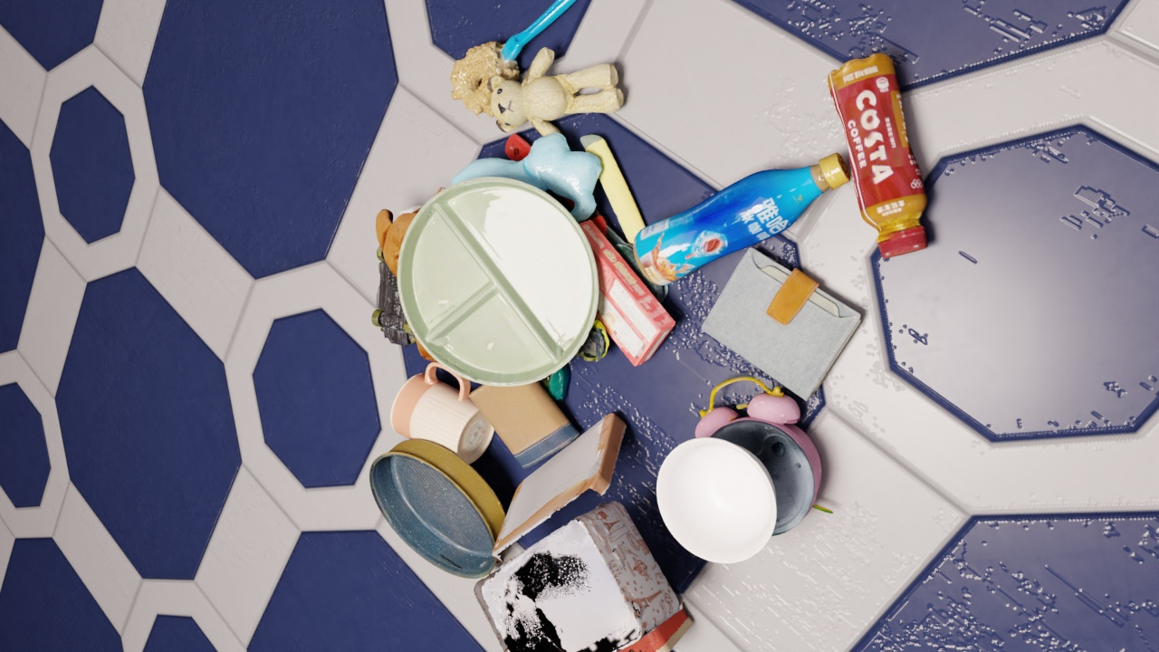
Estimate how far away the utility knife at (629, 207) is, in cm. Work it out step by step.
Opposite edges: (600, 135), (658, 300)
Real span across the view ≈ 19.0 cm
Apparent span = √((658 - 600)² + (300 - 135)²) = 175 px
Focal length ≈ 830 px
Distance = focal length · real span / apparent span = 830 · 19.0 / 175 = 90.1 cm
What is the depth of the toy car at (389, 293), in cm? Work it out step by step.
Opposite edges: (377, 249), (405, 346)
Real span across the view ≈ 13.1 cm
Apparent span = √((405 - 377)² + (346 - 249)²) = 101 px
Distance = focal length · real span / apparent span = 830 · 13.1 / 101 = 107.7 cm
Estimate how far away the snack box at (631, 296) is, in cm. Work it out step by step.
Opposite edges: (580, 223), (668, 334)
Real span across the view ≈ 15.4 cm
Apparent span = √((668 - 580)² + (334 - 223)²) = 142 px
Distance = focal length · real span / apparent span = 830 · 15.4 / 142 = 90.0 cm
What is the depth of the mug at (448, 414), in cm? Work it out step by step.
Opposite edges: (402, 386), (479, 458)
Real span across the view ≈ 13.0 cm
Apparent span = √((479 - 402)² + (458 - 386)²) = 105 px
Distance = focal length · real span / apparent span = 830 · 13.0 / 105 = 102.8 cm
